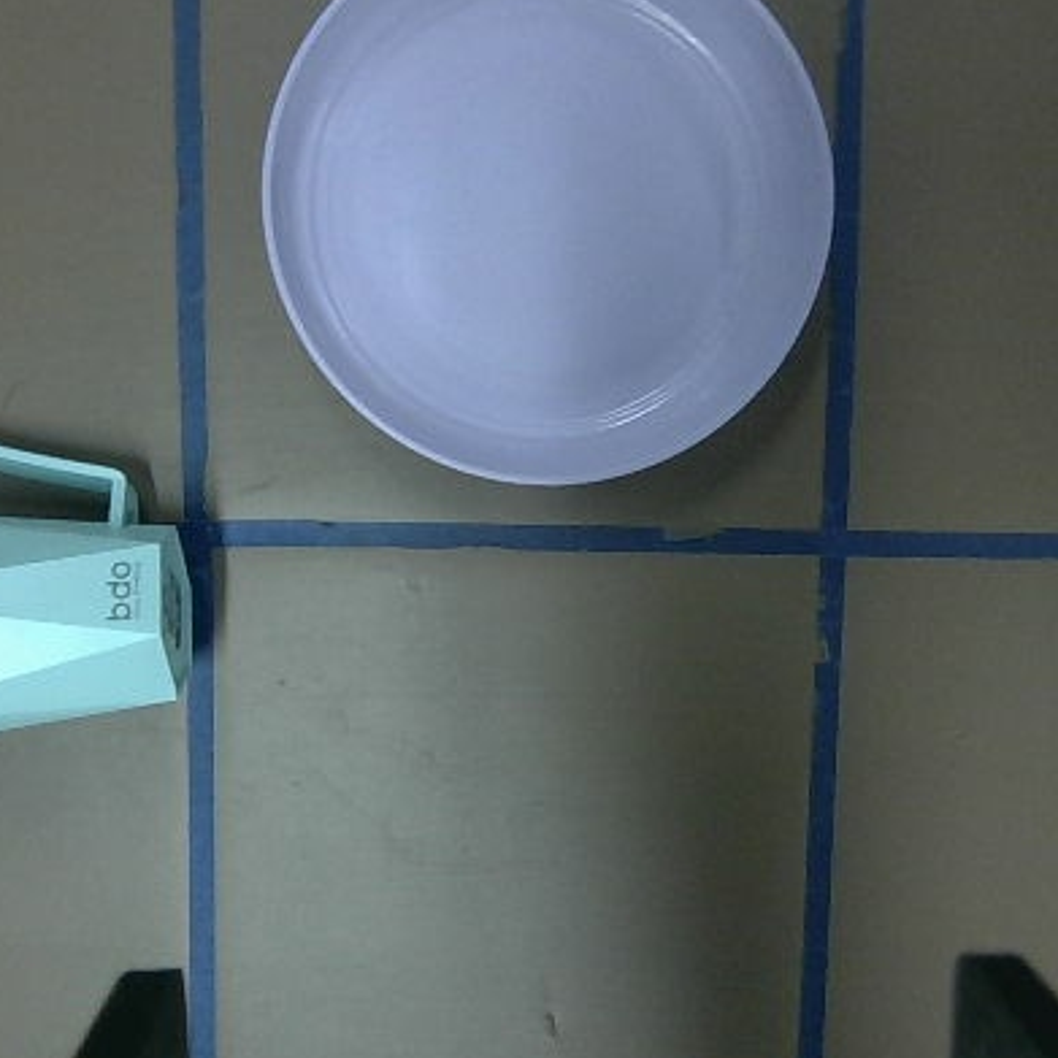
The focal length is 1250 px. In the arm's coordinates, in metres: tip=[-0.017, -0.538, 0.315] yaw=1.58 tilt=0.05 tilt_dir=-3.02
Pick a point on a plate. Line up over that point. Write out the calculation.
Plate: pixel (550, 196)
Where the gripper would land: (509, 636)
Error right in the image ≈ 0.017 m
Error up in the image ≈ 0.164 m
Image right, in the arm's axes = (cos(yaw), sin(yaw)) = (cos(1.58), sin(1.58)) = (-0.009, 1.000)
Image up, in the arm's axes = (-sin(yaw), cos(yaw)) = (-1.000, -0.009)
Move = error right × image right + error up × image up = 0.017 × (-0.009, 1.000) + 0.164 × (-1.000, -0.009) = (-0.164, 0.016) m
New position = tip + move = (-0.017, -0.538) + (-0.164, 0.016) = (-0.181, -0.522) m
Length of the move = √((-0.164)² + 0.016²) = 0.165 m
Lined up before moving (within 0.02 m)? 0.165 ≥ 0.02, so no
